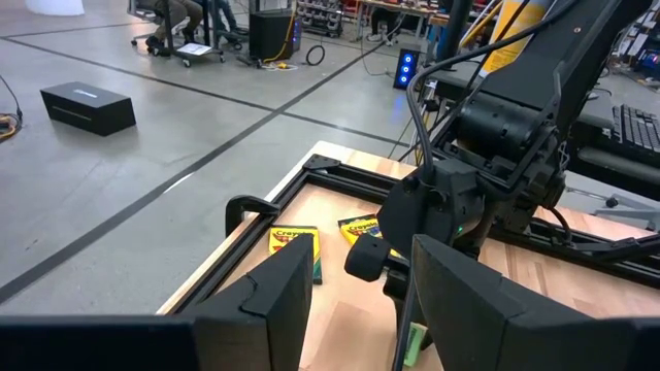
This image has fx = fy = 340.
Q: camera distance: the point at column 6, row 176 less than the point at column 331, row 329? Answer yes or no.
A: no
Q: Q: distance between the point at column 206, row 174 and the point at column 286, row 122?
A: about 1.01 metres
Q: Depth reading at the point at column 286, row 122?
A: about 2.90 metres
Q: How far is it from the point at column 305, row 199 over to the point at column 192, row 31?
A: about 4.11 metres
